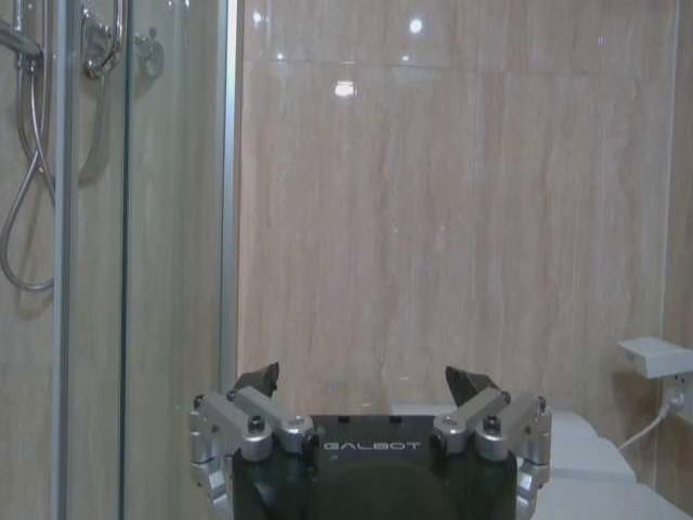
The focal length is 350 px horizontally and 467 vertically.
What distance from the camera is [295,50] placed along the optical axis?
885 millimetres

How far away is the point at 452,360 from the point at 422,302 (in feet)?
0.440

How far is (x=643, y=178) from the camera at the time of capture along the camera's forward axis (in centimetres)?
92.6

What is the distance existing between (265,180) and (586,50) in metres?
0.876

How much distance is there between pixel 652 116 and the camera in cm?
93.3

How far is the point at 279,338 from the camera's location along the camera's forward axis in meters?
0.924

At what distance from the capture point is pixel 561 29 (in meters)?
0.896

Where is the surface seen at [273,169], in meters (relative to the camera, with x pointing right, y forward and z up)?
(-0.201, 0.934, 0.192)

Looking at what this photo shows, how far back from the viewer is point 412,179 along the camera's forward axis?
0.932m

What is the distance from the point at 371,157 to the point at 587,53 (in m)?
0.596

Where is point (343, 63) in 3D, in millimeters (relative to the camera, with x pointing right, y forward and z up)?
(-13, 893, 388)

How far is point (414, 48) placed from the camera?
0.888 metres

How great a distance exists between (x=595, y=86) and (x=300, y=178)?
0.821 m

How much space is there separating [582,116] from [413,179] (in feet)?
1.578

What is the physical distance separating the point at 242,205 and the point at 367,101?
1.291 ft

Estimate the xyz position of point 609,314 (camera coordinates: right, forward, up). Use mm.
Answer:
(685, 910, -96)

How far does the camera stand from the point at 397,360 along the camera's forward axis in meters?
0.915

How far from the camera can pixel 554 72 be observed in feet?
3.017
